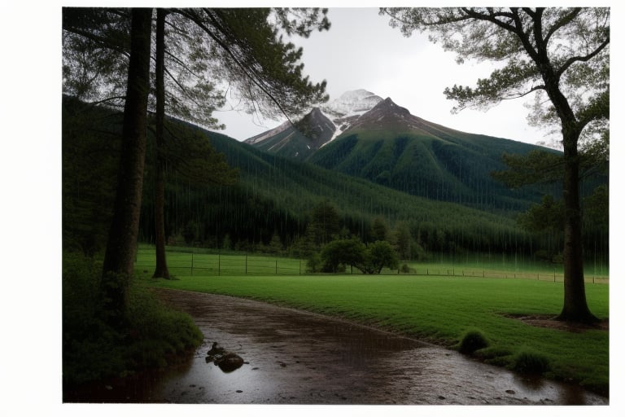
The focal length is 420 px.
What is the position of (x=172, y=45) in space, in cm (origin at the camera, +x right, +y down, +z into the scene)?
(-284, -330, 848)

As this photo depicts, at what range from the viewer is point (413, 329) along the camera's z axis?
335 inches

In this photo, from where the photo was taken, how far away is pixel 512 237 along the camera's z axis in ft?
30.1

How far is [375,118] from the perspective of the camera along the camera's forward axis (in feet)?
27.5

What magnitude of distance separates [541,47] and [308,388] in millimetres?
7616

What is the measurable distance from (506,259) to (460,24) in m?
4.94

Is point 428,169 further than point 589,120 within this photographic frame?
Yes

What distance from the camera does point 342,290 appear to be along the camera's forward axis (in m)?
9.84

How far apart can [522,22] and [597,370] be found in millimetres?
6429

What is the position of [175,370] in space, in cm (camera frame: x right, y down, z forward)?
(-196, 231, 600)

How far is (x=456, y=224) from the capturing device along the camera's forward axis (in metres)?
9.88

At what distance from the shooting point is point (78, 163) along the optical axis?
866 centimetres

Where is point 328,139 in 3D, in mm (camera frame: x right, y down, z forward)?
(331, -1433, 8750)

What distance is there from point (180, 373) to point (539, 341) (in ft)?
19.2

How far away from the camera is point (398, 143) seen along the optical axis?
964cm

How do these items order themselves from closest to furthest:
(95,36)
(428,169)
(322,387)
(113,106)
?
(322,387), (95,36), (113,106), (428,169)

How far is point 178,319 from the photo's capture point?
7.17 meters

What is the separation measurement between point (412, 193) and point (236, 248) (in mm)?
4419

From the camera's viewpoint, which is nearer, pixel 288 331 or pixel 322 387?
pixel 322 387

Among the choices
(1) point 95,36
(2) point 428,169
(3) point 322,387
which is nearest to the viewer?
(3) point 322,387

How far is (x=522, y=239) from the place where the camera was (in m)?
8.98

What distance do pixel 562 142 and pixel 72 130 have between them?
9.60 metres

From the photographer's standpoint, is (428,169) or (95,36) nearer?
(95,36)
